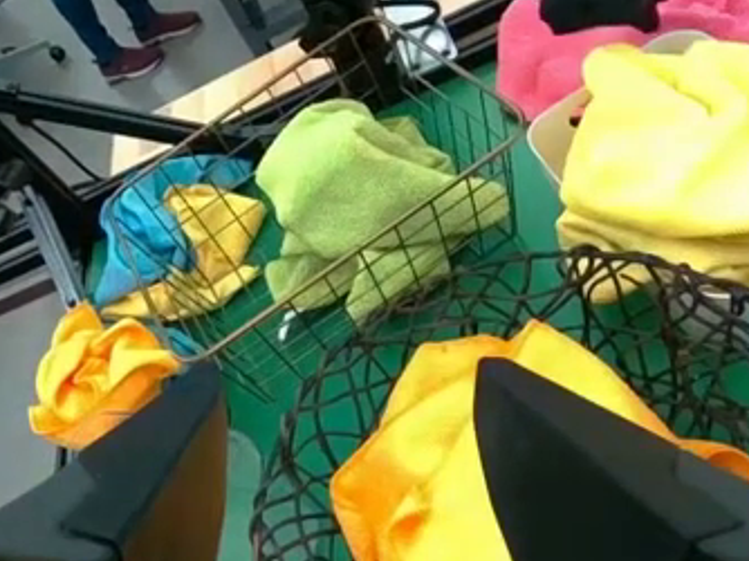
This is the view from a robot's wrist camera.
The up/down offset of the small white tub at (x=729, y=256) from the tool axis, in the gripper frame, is 0.076 m down.
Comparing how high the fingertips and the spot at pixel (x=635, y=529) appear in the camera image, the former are higher.
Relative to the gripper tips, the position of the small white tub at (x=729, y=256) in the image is higher.
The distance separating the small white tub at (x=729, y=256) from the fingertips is 0.385 m.
